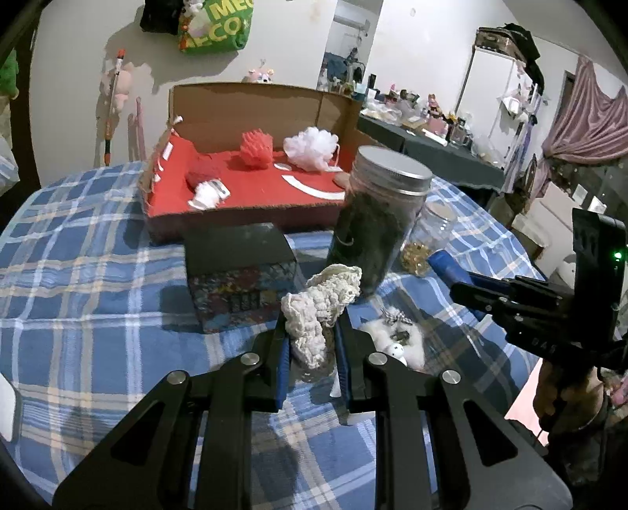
which one closer to camera, the surface at (412, 222) or the red floor at (251, 196)?

the surface at (412, 222)

Tell me whether the black patterned tin at (239, 278) is closer to the camera than the red pouf at (256, 149). (yes/no)

yes

How far does the surface at (212, 294) lie from the point of view of this shot?

137 mm

Which one is more in the foreground, the white pouf at (311, 147) or the surface at (316, 438)?

the surface at (316, 438)

how far is the black patterned tin at (239, 278) from the white pouf at (311, 147) in real life

310 mm

Estimate the distance between the camera and the surface at (477, 377).

166 mm

Say the depth of the surface at (103, 246).

190 mm

